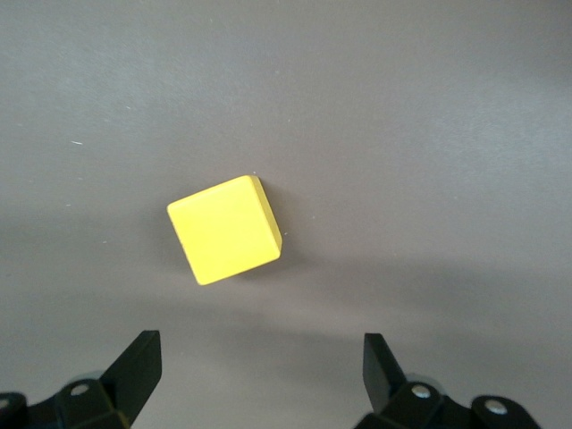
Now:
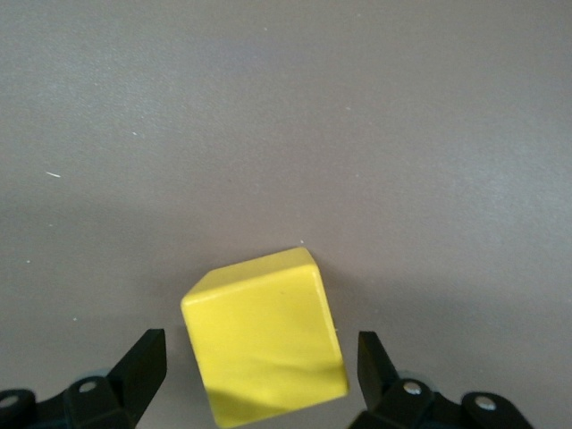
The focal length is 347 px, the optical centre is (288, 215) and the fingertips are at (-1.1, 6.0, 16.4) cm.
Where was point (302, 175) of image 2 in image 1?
[249, 125]
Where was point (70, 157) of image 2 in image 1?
[86, 129]
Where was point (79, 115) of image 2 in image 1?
[88, 99]
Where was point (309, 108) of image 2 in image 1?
[250, 75]
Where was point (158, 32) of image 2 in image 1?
[135, 32]
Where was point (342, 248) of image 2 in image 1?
[284, 174]
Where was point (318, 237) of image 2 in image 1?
[266, 168]
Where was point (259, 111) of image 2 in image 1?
[214, 81]
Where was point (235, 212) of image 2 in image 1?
[204, 155]
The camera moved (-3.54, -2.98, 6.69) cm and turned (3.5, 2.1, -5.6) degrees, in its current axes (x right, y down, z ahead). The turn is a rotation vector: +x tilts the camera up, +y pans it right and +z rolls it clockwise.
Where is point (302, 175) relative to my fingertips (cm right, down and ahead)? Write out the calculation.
Same point in image 1: (249, 125)
Lens distortion: small
With the camera's turn undone = (249, 125) rotated by (-3.5, -2.1, 5.6) degrees = (245, 143)
Parallax in x = 245 - 302 = -57 px
Pixels from centre = 245 - 288 = -43 px
Depth = (focal length · move right - pixels from centre · move ahead) / parallax = (347 · (-3.54) - (-43) · 6.69) / (-57) = (-1228.38 - (-287.67)) / (-57) = -940.71 / (-57) = 16.5 cm
Right of the camera = (x - centre x) · depth / focal length = (302 - 288) · 16.5 / 347 = 0.7 cm
Down from the camera = (y - centre y) · depth / focal length = (175 - 215) · 16.5 / 347 = -1.9 cm
Offset = (right, down, depth) - fingertips = (0.7, -1.9, 16.5) - (-1.1, 6.0, 16.4) = (1.8, -7.9, 0.1) cm
Would the fingertips close on that exact spot? no
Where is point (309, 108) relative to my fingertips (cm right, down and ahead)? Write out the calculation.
Same point in image 1: (250, 75)
Lens distortion: small
With the camera's turn undone = (250, 75) rotated by (-3.5, -2.1, 5.6) degrees = (251, 95)
Parallax in x = 251 - 309 = -58 px
Pixels from centre = 251 - 288 = -37 px
Depth = (focal length · move right - pixels from centre · move ahead) / parallax = (347 · (-3.54) - (-37) · 6.69) / (-58) = (-1228.38 - (-247.53)) / (-58) = -980.85 / (-58) = 16.9 cm
Right of the camera = (x - centre x) · depth / focal length = (309 - 288) · 16.9 / 347 = 1.0 cm
Down from the camera = (y - centre y) · depth / focal length = (108 - 215) · 16.9 / 347 = -5.2 cm
Offset = (right, down, depth) - fingertips = (1.0, -5.2, 16.9) - (-1.1, 6.0, 16.4) = (2.1, -11.2, 0.5) cm
Would the fingertips close on that exact spot? no
